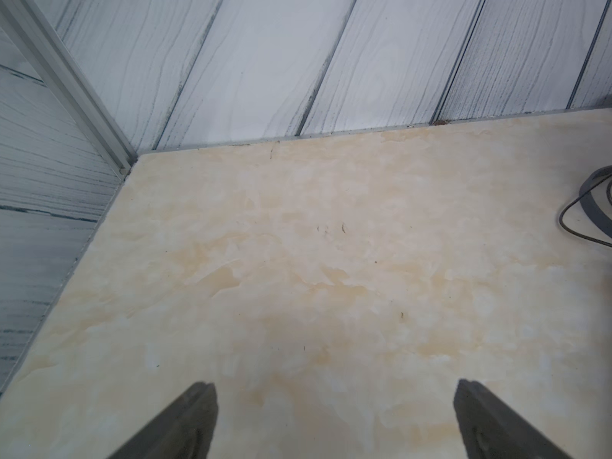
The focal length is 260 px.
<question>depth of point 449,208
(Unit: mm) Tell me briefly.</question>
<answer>Estimated at 283 millimetres.</answer>
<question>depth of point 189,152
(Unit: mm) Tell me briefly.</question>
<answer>Estimated at 405 millimetres.</answer>
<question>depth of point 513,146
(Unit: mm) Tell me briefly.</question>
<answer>Estimated at 343 millimetres.</answer>
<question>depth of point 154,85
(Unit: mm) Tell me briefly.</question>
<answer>Estimated at 382 millimetres.</answer>
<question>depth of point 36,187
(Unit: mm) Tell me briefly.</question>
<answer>Estimated at 321 millimetres.</answer>
